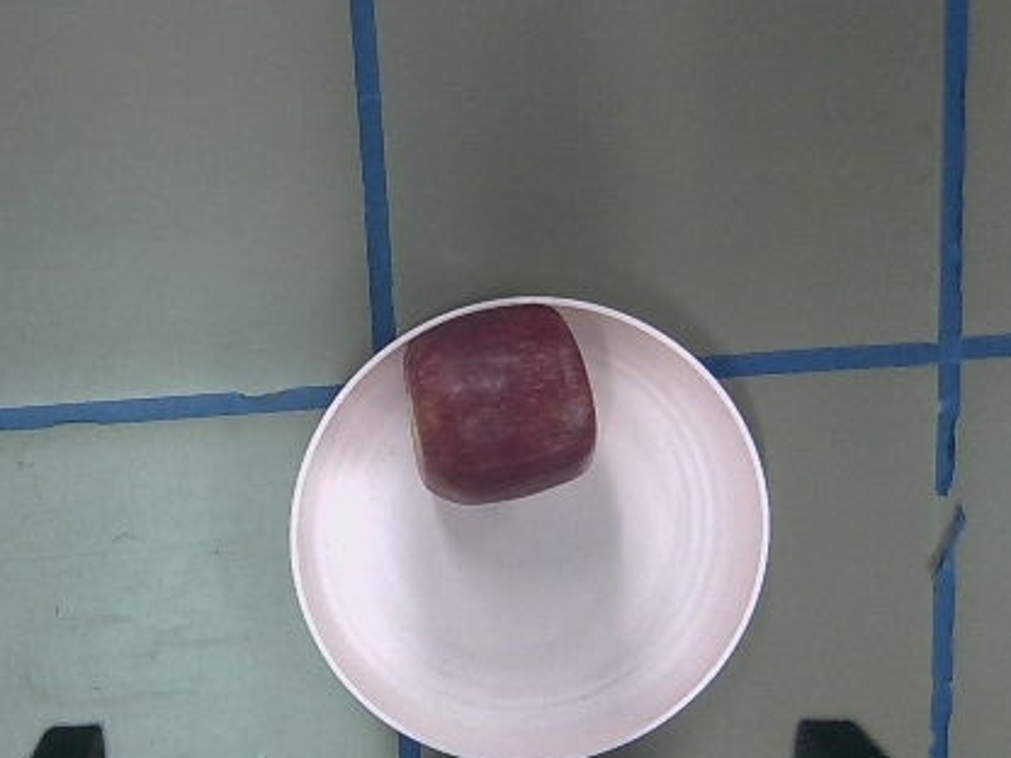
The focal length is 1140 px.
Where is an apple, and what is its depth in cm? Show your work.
Location: (499, 385)
Opposite edges: (485, 308), (516, 495)
Size in the image = sqrt((516 - 485)**2 + (495 - 308)**2) = 190 px
True size ~ 7.1 cm
Distance = focal length * true size / size in the image = 1140 * 7.1 / 190 = 42.6 cm
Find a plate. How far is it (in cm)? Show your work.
Location: (535, 628)
Opposite edges: (360, 700), (697, 363)
Size in the image = sqrt((697 - 360)**2 + (700 - 363)**2) = 477 px
True size ~ 19.5 cm
Distance = focal length * true size / size in the image = 1140 * 19.5 / 477 = 46.6 cm
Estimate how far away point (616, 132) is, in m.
0.47
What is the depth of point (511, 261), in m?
0.47
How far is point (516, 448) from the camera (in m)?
0.41
